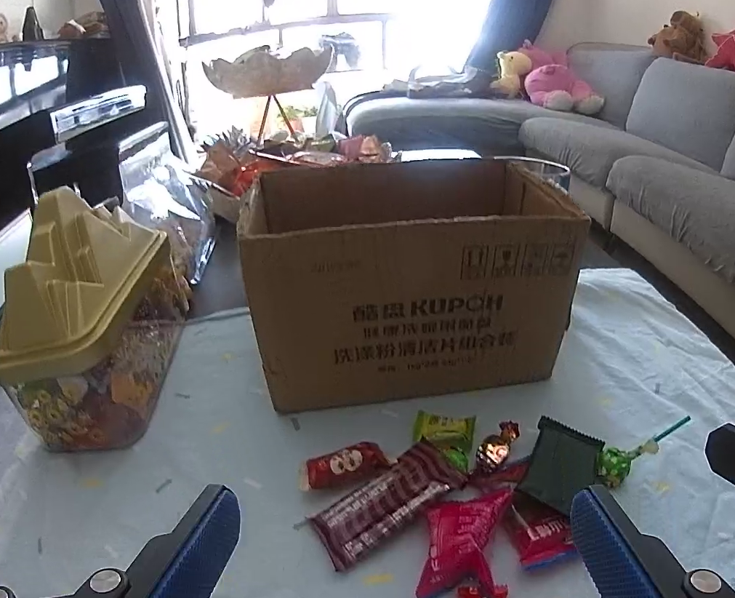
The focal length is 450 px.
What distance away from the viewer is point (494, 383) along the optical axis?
346mm

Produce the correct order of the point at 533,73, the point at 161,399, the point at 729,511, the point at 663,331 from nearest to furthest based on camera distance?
the point at 729,511 < the point at 161,399 < the point at 663,331 < the point at 533,73

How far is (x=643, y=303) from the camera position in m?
0.443

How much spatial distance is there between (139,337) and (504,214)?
1.157 ft

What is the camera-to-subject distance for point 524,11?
2.282 m

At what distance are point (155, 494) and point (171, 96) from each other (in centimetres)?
265.9

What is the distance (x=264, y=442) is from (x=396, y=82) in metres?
2.196

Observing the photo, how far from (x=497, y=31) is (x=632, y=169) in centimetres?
178.3

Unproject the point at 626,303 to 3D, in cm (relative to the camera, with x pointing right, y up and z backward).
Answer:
(29.1, 0.3, -44.7)

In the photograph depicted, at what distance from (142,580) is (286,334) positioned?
23.3 cm

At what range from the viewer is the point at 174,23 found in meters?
3.261

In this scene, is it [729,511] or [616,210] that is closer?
[729,511]

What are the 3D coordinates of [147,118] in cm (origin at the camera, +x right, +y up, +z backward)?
(-126.6, 107.5, -220.9)

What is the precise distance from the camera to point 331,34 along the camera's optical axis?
11.927 feet

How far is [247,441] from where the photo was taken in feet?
1.032

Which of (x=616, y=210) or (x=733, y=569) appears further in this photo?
(x=616, y=210)

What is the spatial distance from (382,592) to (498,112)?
6.559 feet

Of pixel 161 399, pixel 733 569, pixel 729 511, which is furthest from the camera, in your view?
pixel 161 399

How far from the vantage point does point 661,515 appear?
8.88 inches

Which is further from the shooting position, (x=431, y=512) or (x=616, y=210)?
(x=616, y=210)

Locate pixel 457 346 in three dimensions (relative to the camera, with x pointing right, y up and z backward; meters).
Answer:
(0.065, -0.034, -0.319)

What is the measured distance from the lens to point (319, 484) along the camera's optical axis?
26.3 cm

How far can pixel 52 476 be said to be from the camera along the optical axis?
0.282m
